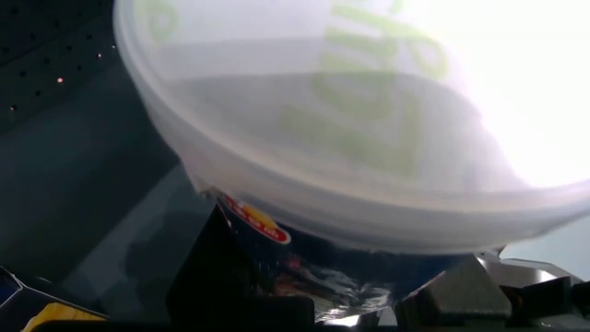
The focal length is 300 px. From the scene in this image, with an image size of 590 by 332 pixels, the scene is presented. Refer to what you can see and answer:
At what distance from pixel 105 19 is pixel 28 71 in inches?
3.73

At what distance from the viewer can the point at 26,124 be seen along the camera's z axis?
296 millimetres

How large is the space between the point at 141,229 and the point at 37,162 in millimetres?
120

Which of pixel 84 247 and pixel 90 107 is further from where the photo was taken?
pixel 90 107

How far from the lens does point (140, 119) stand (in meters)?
0.320

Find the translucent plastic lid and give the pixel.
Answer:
(370, 138)

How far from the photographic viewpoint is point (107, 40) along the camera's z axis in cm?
34.1

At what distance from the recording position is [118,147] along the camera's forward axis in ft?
0.978

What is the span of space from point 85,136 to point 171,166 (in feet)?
0.299

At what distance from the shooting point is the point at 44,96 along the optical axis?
30.6 cm

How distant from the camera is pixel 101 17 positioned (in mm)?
326

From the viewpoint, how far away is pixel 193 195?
28.2 centimetres

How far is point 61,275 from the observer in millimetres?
229

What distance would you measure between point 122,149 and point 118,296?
13.9 centimetres

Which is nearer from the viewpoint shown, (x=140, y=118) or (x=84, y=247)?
(x=84, y=247)

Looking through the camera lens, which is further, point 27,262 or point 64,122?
point 64,122

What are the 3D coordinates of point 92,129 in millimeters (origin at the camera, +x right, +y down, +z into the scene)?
(-204, -40, 304)

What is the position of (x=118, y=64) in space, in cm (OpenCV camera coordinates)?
(-21.1, -12.5, 36.0)
